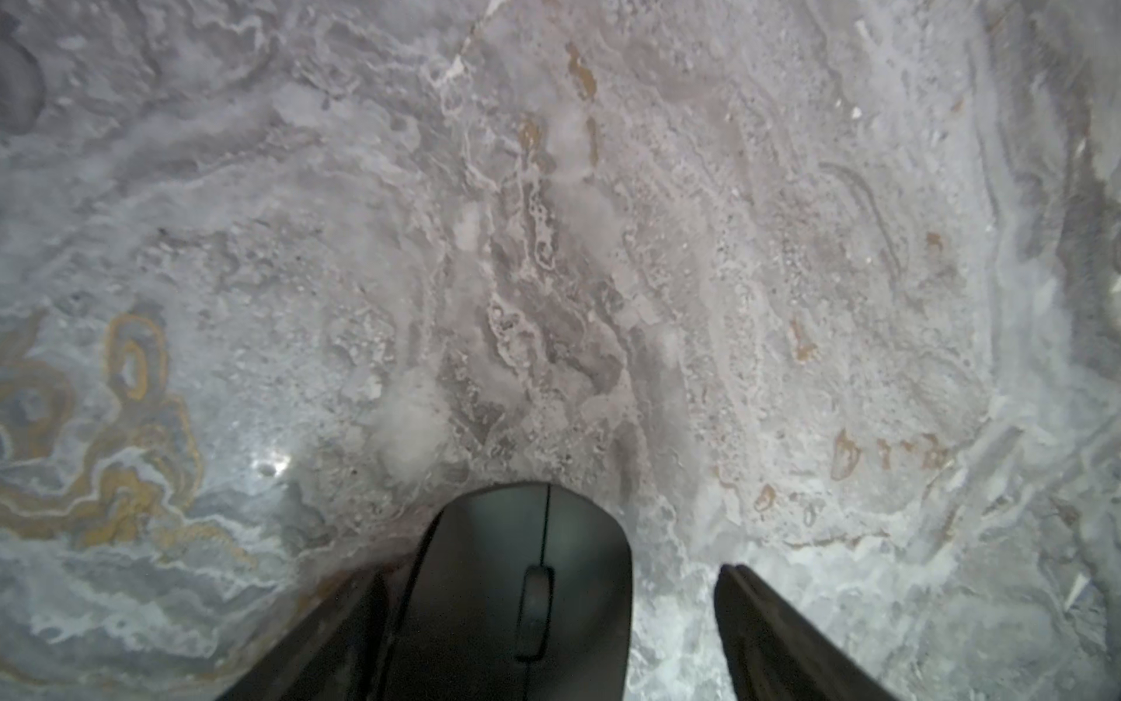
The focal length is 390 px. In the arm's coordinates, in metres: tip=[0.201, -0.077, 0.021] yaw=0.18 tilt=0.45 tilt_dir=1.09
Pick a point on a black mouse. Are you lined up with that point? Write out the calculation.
Black mouse: pixel (515, 607)
Going straight down, the gripper lands at: (551, 580)
Offset right in the picture ~ -0.010 m
Offset up in the picture ~ 0.000 m
Picture right, in the arm's axes = (cos(yaw), sin(yaw)) = (cos(0.18), sin(0.18)) = (0.984, 0.179)
Picture up, in the arm's axes = (-sin(yaw), cos(yaw)) = (-0.179, 0.984)
Move = offset right * picture right + offset up * picture up = -0.010 * (0.984, 0.179) + 0.000 * (-0.179, 0.984) = (-0.010, -0.002) m
Goal = tip + move = (0.201, -0.077) + (-0.010, -0.002) = (0.191, -0.079) m
Length of the move = sqrt((-0.010)**2 + (-0.002)**2) = 0.010 m
Lined up (within 0.02 m)? 0.010 < 0.02, so yes
